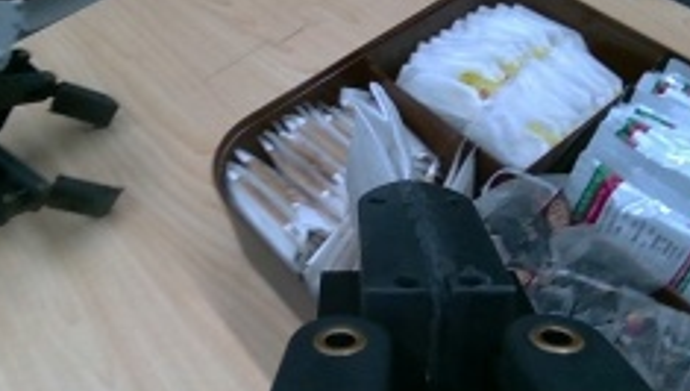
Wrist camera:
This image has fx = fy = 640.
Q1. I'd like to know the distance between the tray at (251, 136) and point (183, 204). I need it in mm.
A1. approximately 79 millimetres

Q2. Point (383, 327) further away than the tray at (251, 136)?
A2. no

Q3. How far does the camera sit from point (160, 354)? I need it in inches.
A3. approximately 13.7 inches

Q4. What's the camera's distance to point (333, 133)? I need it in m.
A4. approximately 0.361 metres

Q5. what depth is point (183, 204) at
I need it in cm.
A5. approximately 40.9 centimetres

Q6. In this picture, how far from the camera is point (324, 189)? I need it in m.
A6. approximately 0.342 metres

